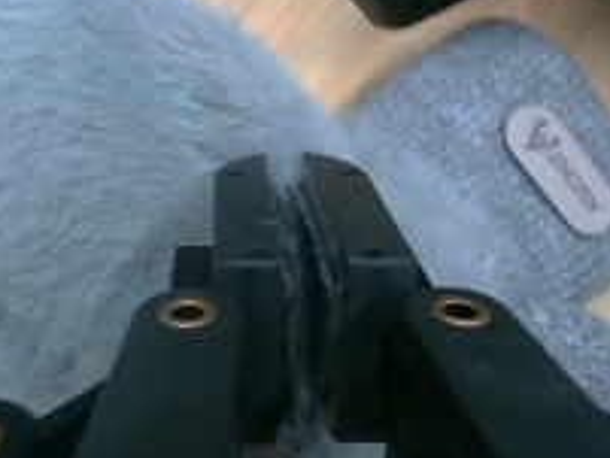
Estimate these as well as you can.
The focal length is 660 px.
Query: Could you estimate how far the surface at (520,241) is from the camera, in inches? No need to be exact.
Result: 8 in from the camera.
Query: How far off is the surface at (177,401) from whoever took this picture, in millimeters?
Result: I'd estimate 62 mm.
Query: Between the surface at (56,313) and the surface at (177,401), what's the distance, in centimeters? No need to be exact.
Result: Estimated: 6 cm.
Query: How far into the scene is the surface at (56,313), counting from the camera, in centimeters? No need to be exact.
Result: Close to 12 cm.
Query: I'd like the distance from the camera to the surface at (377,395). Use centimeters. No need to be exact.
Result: The camera is 9 cm from the surface at (377,395).
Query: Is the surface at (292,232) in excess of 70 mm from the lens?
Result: yes
